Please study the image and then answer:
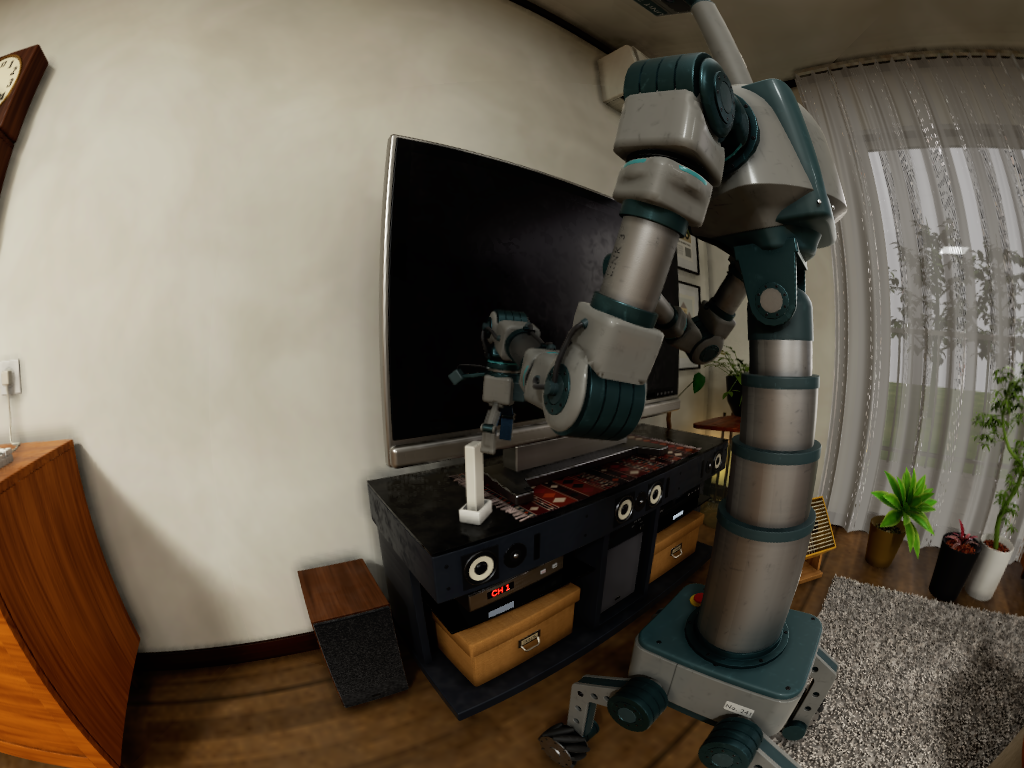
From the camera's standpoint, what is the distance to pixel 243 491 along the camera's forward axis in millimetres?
775

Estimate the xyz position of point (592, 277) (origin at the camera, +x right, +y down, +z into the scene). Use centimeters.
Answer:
(22.1, -29.3, 101.9)

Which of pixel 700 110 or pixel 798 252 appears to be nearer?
pixel 700 110

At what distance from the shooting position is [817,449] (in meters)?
0.403

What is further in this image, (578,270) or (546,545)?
(578,270)

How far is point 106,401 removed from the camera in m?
0.546

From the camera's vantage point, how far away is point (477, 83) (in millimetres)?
1037

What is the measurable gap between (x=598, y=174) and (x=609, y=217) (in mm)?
509

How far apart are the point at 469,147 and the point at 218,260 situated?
0.805 metres

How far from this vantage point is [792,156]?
1.046 feet

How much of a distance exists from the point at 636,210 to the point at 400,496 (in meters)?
0.777

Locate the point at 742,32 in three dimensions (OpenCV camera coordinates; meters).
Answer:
(1.091, -1.664, 1.042)

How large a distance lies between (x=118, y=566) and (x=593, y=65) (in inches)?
100.29

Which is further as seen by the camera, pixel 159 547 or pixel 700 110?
pixel 159 547

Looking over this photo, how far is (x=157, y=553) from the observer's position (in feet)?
2.038

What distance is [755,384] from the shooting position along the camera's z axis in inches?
17.52

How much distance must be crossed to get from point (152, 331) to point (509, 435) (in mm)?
872

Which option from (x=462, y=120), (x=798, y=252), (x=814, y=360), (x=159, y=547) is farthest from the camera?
(x=814, y=360)

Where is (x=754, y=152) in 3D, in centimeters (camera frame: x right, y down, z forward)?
(28.3, -27.0, 33.1)

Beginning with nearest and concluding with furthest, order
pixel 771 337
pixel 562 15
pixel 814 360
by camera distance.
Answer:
pixel 771 337
pixel 562 15
pixel 814 360

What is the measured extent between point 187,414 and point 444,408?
2.086 feet

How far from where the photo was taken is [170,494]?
656 mm

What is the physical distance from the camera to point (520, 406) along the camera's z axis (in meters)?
0.911
